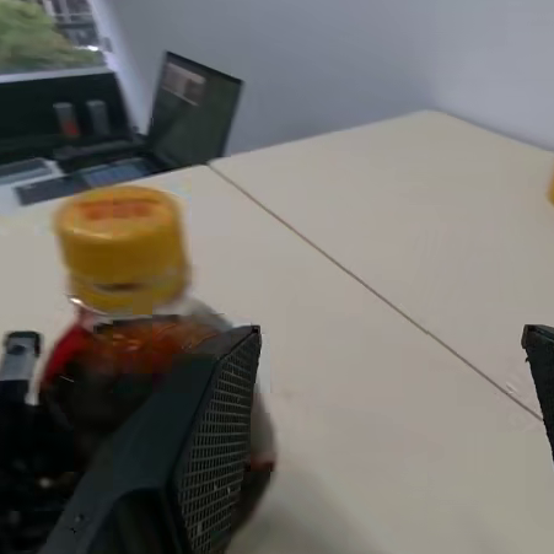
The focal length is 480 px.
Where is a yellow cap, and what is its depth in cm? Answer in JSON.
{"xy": [118, 232], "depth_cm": 10.7}
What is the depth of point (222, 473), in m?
0.077
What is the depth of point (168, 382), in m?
0.073
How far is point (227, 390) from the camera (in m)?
0.081
